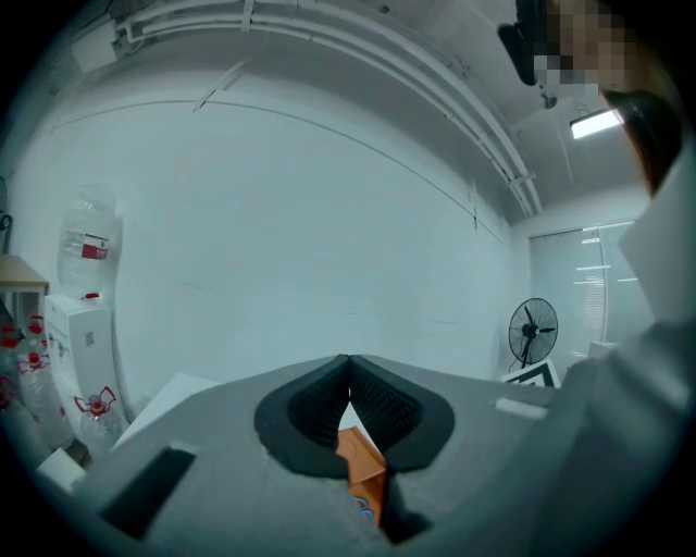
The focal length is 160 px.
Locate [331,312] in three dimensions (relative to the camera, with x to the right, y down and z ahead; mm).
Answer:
(-89, 181, 810)

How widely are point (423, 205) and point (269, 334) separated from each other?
1299 mm

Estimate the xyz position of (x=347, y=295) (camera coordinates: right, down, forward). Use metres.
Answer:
(-0.007, 0.096, 0.846)

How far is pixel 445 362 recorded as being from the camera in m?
1.155

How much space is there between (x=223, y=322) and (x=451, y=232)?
1664 millimetres

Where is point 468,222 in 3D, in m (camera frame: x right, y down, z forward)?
(1.174, -0.537, 1.367)

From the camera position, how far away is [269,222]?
2.331 ft

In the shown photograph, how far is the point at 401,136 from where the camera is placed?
1.097 m

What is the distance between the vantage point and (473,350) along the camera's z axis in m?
1.349

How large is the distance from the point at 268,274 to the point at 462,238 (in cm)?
156.1

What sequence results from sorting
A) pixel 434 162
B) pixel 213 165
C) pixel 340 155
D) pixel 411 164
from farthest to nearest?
pixel 434 162, pixel 411 164, pixel 340 155, pixel 213 165

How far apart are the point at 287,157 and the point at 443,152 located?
5.133 feet

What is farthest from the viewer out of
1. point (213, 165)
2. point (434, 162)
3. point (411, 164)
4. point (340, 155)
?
point (434, 162)

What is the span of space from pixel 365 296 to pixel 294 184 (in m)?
0.707

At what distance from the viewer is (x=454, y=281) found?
3.974 ft

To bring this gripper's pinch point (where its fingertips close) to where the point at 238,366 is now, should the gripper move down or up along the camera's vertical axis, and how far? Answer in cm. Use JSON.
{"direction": "down", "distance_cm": 36.2}

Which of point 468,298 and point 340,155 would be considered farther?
point 468,298

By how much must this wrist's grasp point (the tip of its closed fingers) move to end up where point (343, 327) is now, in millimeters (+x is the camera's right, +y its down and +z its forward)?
(-38, 213, 719)

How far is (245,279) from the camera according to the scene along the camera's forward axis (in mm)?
663

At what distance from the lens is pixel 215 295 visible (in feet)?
1.997

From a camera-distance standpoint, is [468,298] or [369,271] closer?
[369,271]

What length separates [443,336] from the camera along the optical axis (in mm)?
1140

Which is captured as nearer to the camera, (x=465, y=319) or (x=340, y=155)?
(x=340, y=155)

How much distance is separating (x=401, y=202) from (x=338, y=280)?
68.7 centimetres

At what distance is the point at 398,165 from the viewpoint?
3.422ft

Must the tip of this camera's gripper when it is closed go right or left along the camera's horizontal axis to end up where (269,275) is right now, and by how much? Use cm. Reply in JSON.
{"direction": "left", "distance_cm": 37.1}

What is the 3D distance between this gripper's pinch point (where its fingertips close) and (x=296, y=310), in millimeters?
692
